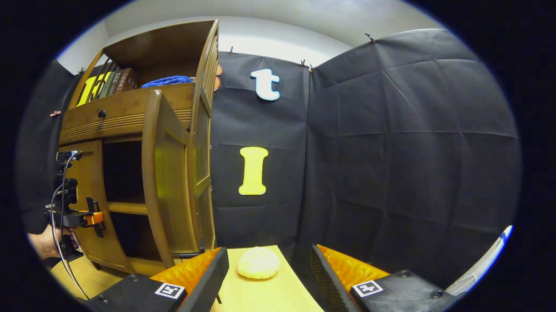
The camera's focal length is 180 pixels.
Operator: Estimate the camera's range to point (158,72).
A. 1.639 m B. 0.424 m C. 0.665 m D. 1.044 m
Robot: C
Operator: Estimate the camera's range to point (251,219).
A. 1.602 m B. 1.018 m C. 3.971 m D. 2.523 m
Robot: B
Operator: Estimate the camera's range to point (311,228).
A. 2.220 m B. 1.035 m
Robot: B
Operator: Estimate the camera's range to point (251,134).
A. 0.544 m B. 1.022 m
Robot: B
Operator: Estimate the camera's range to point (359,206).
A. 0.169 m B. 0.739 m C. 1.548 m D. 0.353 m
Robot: B
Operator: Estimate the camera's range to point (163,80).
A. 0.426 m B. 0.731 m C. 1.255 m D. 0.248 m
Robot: A
